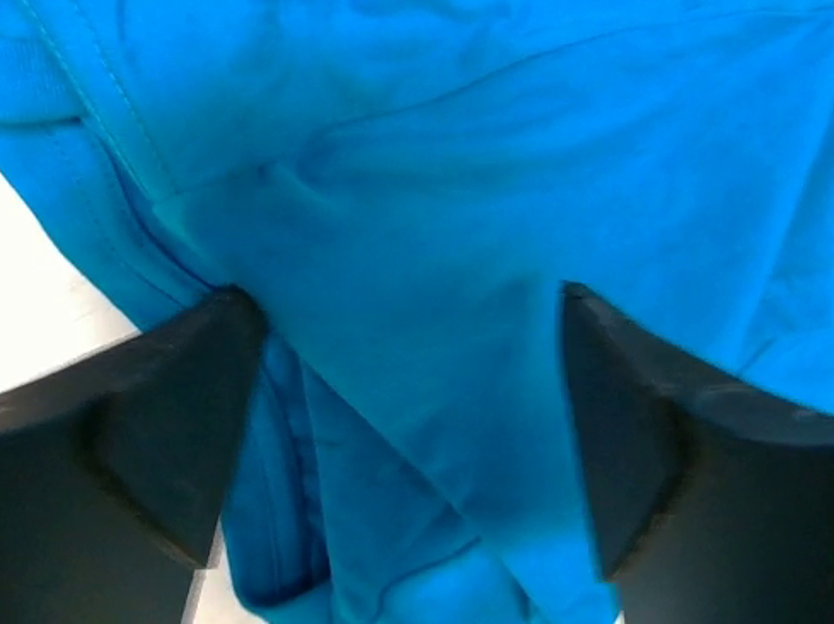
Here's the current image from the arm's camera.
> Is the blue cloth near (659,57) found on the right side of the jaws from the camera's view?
Yes
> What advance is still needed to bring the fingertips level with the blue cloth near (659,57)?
0.06 m
